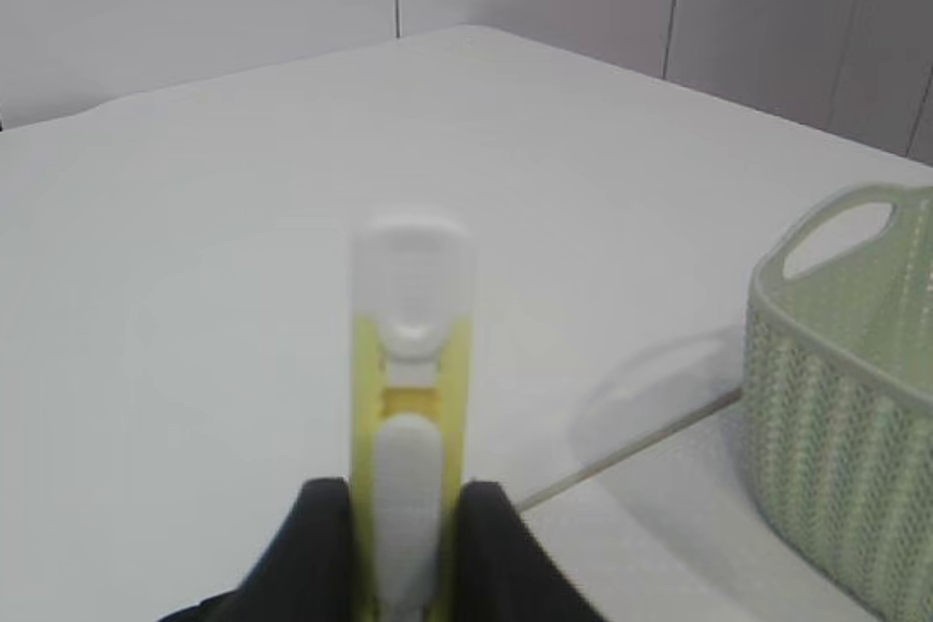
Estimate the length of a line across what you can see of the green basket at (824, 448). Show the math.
Actual size: about 13.0 cm
Edges: (839, 197), (839, 583)
Size in pixels = 583 - 197 = 386 px
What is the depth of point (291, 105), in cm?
71.8
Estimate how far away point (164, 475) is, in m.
0.341
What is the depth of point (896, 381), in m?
0.222
